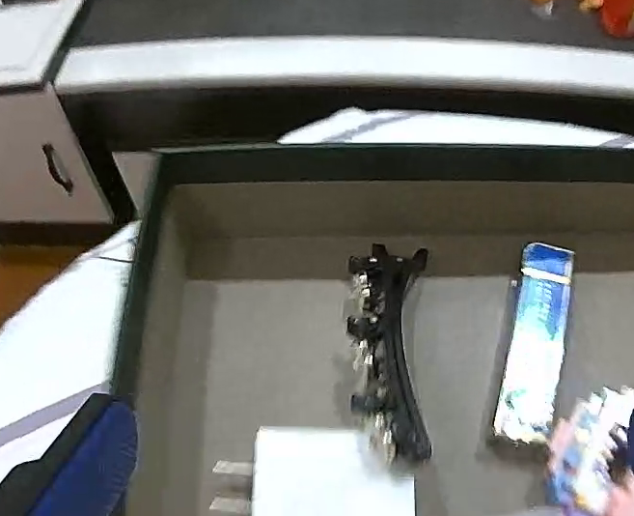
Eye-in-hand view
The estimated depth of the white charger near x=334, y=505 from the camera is 169 mm.
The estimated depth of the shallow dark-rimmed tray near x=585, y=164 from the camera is 199 mm.
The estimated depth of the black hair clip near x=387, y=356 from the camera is 194 mm.
